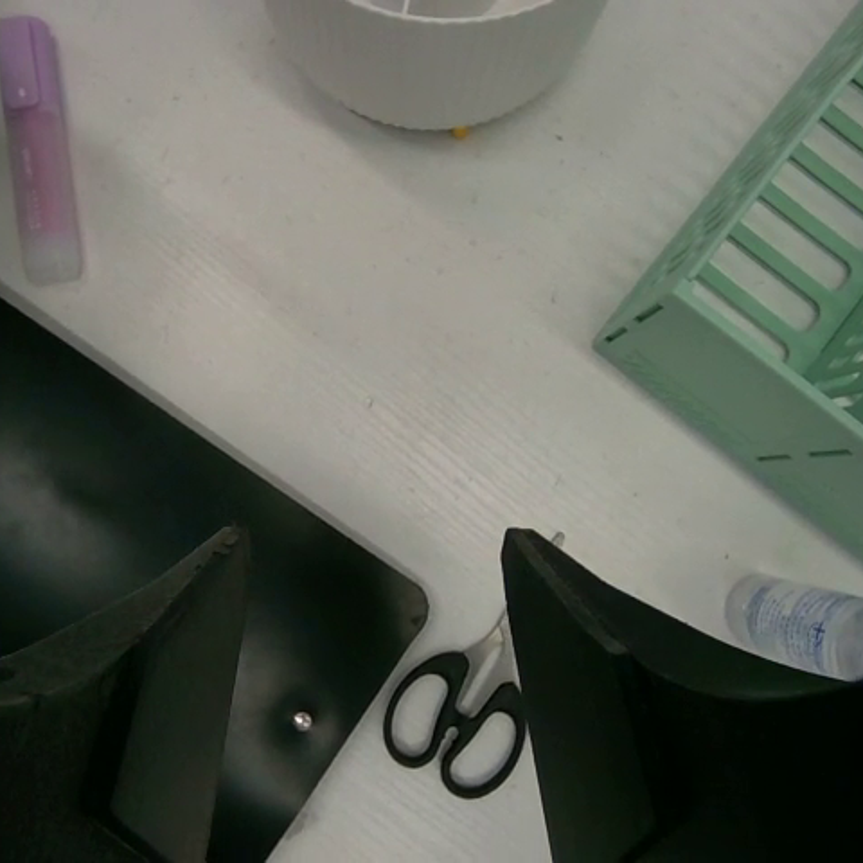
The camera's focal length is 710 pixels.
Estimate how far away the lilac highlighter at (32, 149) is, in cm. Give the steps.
Actual size ≈ 2.5 cm
Endpoints: (10, 153), (67, 145)
Size in the image = √((67 − 10)² + (153 − 145)²) = 58 px
Depth = focal length × actual size ÷ size in the image = 710 × 2.5 ÷ 58 = 30.6 cm
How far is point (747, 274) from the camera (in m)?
0.312
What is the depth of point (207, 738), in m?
0.114
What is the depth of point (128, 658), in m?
0.081
